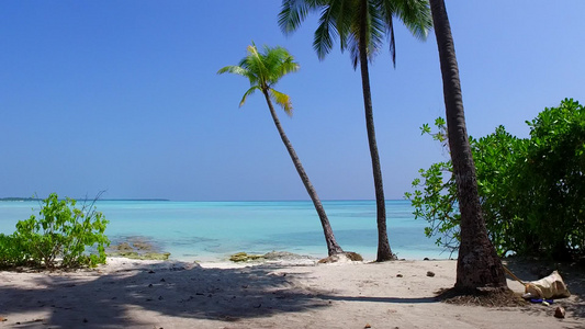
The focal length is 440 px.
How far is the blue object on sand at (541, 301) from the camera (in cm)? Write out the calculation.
Edges: (529, 300), (553, 302)
True span ≈ 31.9 cm
Span in the image = √((553 - 529)² + (302 - 300)²) = 24 px
Distance = focal length × true span / span in the image = 440 × 31.9 / 24 = 584.8 cm
